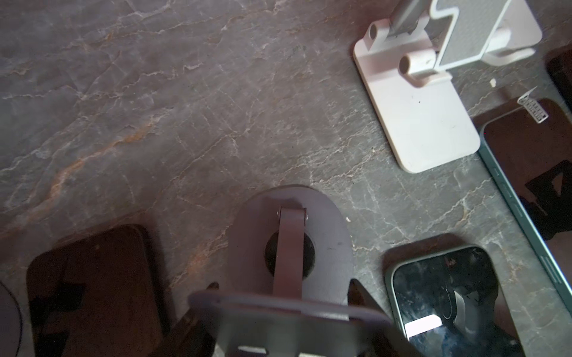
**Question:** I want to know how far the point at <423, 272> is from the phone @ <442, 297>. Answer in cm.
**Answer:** They're about 1.9 cm apart.

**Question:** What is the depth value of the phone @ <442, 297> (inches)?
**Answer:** 5.1 in.

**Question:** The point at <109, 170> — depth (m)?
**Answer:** Looks like 0.146 m.

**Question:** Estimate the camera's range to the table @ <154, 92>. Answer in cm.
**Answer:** 15.9 cm or so.

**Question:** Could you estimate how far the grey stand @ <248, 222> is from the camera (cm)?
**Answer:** Somewhere near 14.1 cm.

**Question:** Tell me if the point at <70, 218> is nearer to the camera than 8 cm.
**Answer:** no

